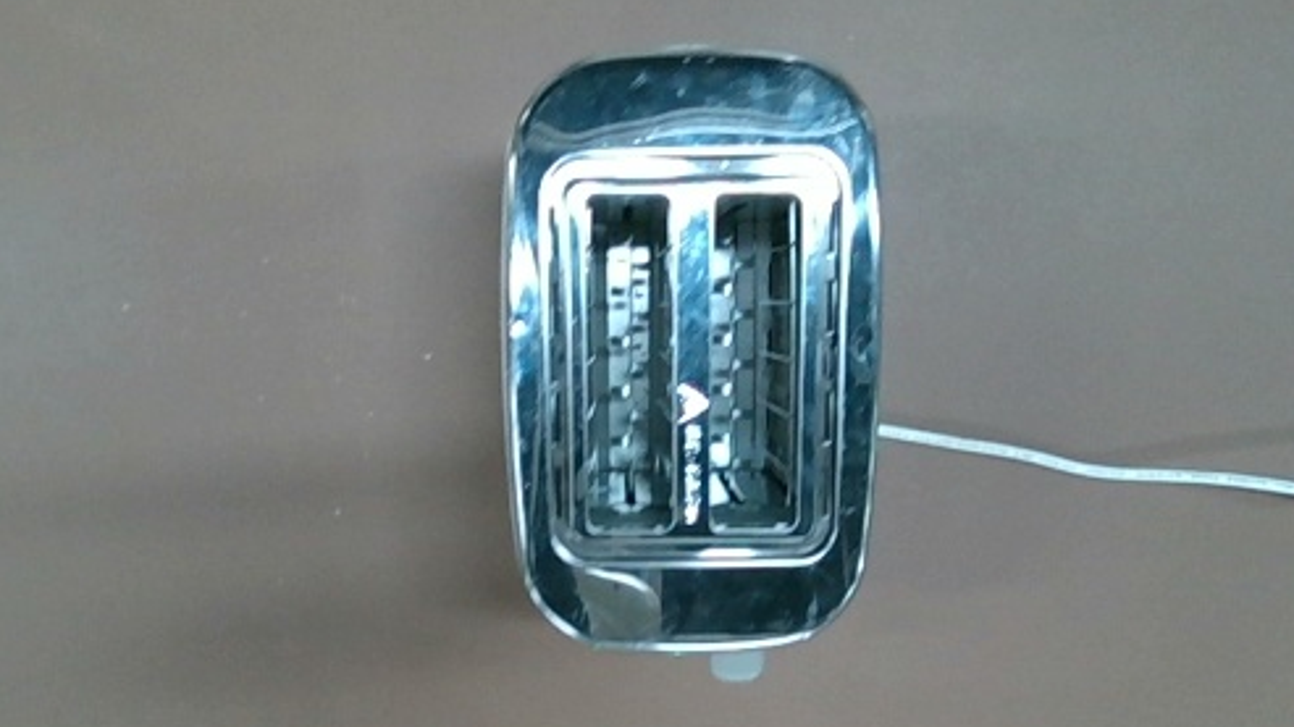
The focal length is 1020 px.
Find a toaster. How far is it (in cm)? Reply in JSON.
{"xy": [694, 355], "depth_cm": 41.7}
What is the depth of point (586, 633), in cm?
43.6
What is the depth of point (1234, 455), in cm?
59.1
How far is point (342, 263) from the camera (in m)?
0.590
